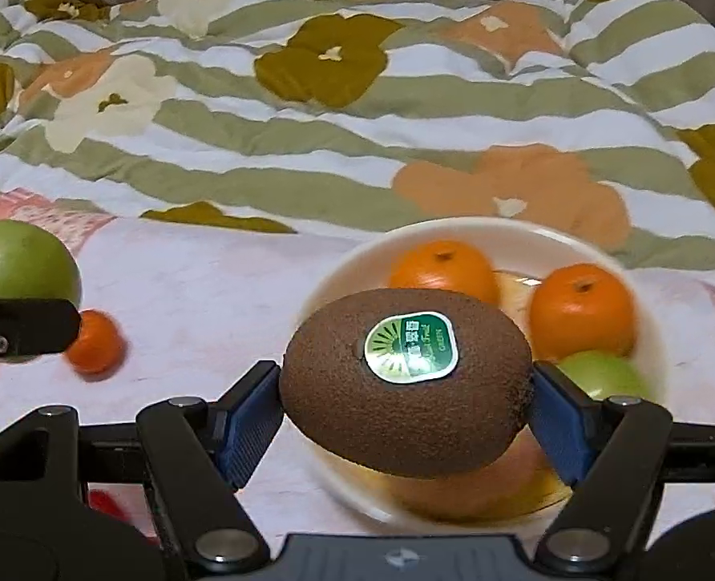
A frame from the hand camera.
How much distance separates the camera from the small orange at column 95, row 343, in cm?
Approximately 32.9cm

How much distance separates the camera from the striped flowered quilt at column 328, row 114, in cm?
Approximately 87.7cm

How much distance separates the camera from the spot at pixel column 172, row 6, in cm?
Approximately 126.2cm

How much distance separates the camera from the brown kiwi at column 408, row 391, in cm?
Approximately 11.9cm

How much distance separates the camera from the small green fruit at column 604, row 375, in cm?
Approximately 23.5cm

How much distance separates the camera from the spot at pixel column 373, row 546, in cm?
Approximately 6.1cm

